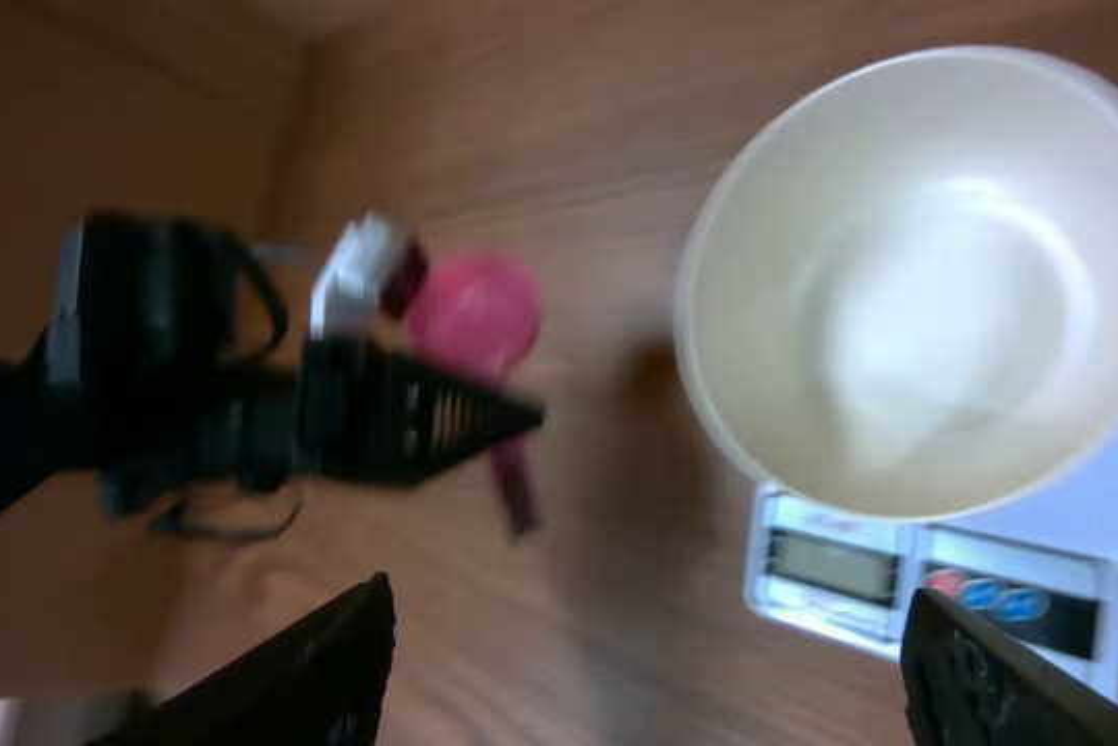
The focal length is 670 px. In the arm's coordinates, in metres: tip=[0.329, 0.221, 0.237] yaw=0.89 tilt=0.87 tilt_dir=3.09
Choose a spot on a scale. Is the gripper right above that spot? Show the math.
Scale: pixel (1036, 560)
Where the gripper would land: (966, 567)
Gap right in the image ≈ 0.025 m
Gap up in the image ≈ 0.004 m
Image right, in the arm's axes = (cos(yaw), sin(yaw)) = (cos(0.89), sin(0.89)) = (0.629, 0.777)
Image up, in the arm's axes = (-sin(yaw), cos(yaw)) = (-0.777, 0.629)
Move = gap right × image right + gap up × image up = 0.025 × (0.629, 0.777) + 0.004 × (-0.777, 0.629) = (0.013, 0.022) m
Target = tip + move = (0.329, 0.221) + (0.013, 0.022) = (0.342, 0.243) m
Distance to move = √(0.013² + 0.022²) = 0.026 m
Lined up (within 0.02 m)? 0.026 ≥ 0.02, so no
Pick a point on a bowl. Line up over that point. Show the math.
Bowl: pixel (938, 291)
Where the gripper would land: (966, 567)
Gap right in the image ≈ 0.002 m
Gap up in the image ≈ 0.115 m
Image right, in the arm's axes = (cos(yaw), sin(yaw)) = (cos(0.89), sin(0.89)) = (0.629, 0.777)
Image up, in the arm's axes = (-sin(yaw), cos(yaw)) = (-0.777, 0.629)
Move = gap right × image right + gap up × image up = 0.002 × (0.629, 0.777) + 0.115 × (-0.777, 0.629) = (-0.088, 0.074) m
Target = tip + move = (0.329, 0.221) + (-0.088, 0.074) = (0.241, 0.295) m
Distance to move = √((-0.088)² + 0.074²) = 0.115 m
Already lined up (within 0.02 m)? 0.115 ≥ 0.02, so no
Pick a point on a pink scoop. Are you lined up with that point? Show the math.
Pink scoop: pixel (475, 311)
Where the gripper would land: (966, 567)
Gap right in the image ≈ -0.213 m
Gap up in the image ≈ 0.126 m
Image right, in the arm's axes = (cos(yaw), sin(yaw)) = (cos(0.89), sin(0.89)) = (0.629, 0.777)
Image up, in the arm's axes = (-sin(yaw), cos(yaw)) = (-0.777, 0.629)
Move = gap right × image right + gap up × image up = -0.213 × (0.629, 0.777) + 0.126 × (-0.777, 0.629) = (-0.232, -0.086) m
Target = tip + move = (0.329, 0.221) + (-0.232, -0.086) = (0.097, 0.135) m
Distance to move = √((-0.232)² + (-0.086)²) = 0.247 m
Lined up (within 0.02 m)? 0.247 ≥ 0.02, so no
